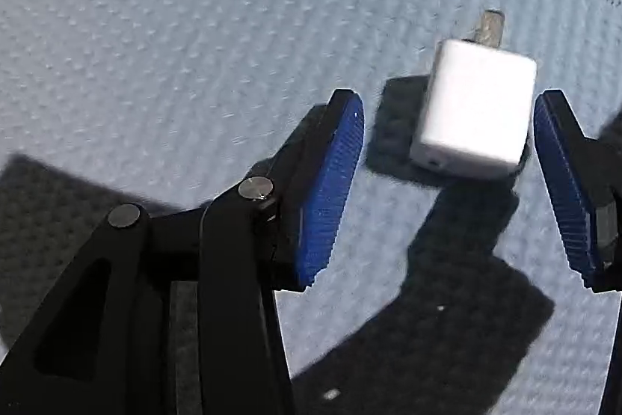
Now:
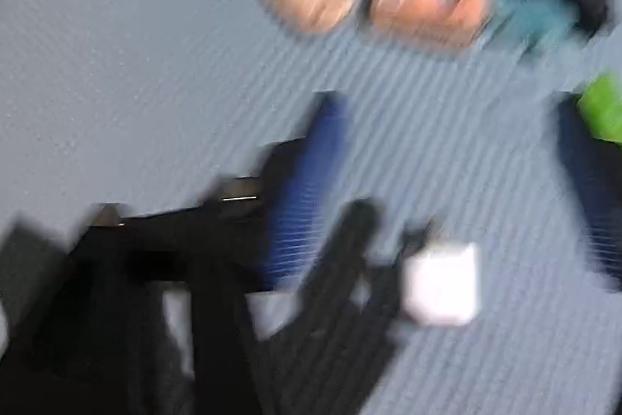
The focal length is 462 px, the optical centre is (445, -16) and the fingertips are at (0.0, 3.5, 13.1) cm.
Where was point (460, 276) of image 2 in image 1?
[515, 85]
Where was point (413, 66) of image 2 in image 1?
out of view
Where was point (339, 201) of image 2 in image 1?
out of view
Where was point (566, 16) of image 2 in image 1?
out of view
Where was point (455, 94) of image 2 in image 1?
out of view
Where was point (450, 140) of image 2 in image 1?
out of view
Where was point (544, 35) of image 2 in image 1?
out of view
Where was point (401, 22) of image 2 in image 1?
out of view
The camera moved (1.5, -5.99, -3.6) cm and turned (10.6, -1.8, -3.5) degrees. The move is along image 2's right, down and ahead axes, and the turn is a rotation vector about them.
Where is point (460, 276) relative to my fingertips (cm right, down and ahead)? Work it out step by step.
In image 1: (515, 85)
Lens distortion: too large to triangulate
Estimated depth ≈ 14.7 cm
Right of the camera ≈ 0.6 cm
Down from the camera ≈ 10.9 cm
From the fingertips = (right, down, depth) - fingertips = (0.6, 10.9, 14.7) - (0.0, 3.5, 13.1) = (0.6, 7.4, 1.6) cm
Between the fingers? no
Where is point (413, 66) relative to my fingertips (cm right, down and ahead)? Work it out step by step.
In image 1: out of view, so can't triangulate
Estimated depth ≈ 22.7 cm
Right of the camera = (x - centre x) * depth / focal length = (413 - 445) * 22.7 / 462 = -1.6 cm
Down from the camera = (y - centre y) * depth / focal length = (66 - (-16)) * 22.7 / 462 = 4.0 cm
From the fingertips = (right, down, depth) - fingertips = (-1.6, 4.0, 22.7) - (0.0, 3.5, 13.1) = (-1.6, 0.5, 9.6) cm
Between the fingers? no
